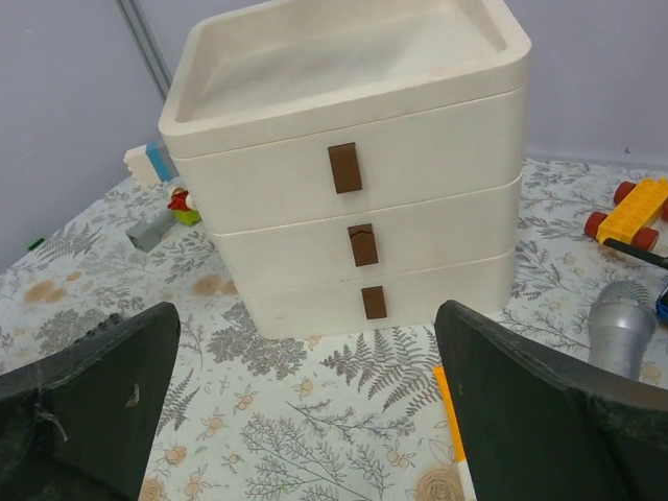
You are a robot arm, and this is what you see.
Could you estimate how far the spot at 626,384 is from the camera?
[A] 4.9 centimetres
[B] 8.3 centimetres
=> B
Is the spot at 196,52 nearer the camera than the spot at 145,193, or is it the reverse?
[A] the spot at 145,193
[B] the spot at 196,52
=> B
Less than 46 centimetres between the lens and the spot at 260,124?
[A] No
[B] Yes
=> B
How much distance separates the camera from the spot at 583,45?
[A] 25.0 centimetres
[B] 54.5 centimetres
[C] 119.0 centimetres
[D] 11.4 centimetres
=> B
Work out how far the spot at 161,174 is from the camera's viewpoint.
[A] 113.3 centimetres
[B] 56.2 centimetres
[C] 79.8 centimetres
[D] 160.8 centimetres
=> C
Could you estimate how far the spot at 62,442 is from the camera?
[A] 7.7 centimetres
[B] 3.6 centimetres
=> A
